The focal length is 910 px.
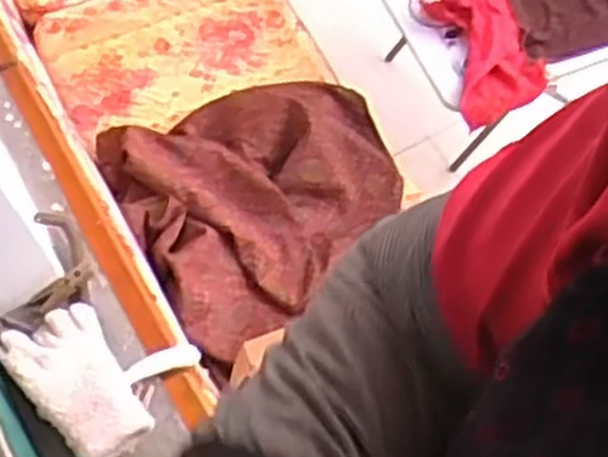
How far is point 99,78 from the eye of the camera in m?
1.809

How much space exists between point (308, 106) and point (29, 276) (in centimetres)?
89.4

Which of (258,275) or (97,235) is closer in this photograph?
(97,235)

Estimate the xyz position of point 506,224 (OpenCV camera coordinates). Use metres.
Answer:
(0.077, -0.002, 0.342)

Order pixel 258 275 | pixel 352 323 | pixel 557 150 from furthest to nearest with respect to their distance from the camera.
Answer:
pixel 258 275, pixel 352 323, pixel 557 150

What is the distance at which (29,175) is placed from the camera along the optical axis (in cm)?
101.1

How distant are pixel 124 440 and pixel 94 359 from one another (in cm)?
9.1

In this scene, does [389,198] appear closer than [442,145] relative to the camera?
Yes

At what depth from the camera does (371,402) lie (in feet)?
1.289

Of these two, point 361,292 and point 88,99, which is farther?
point 88,99

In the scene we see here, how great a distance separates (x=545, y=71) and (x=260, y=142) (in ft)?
1.743

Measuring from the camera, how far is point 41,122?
1163 millimetres

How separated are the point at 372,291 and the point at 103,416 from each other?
0.481m

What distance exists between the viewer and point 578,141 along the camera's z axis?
0.320 meters

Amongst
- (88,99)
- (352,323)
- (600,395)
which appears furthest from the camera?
(88,99)

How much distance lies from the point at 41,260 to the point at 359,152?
0.893 m

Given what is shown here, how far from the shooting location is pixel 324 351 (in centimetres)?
40.3

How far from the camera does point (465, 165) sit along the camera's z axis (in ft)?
6.897

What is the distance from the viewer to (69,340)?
885mm

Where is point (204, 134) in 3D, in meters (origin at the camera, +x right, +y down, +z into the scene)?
(-0.182, -0.173, 1.691)

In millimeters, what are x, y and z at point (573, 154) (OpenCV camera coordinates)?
(96, -26, 320)

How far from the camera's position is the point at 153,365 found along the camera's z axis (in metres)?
0.898

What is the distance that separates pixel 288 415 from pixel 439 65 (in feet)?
4.321
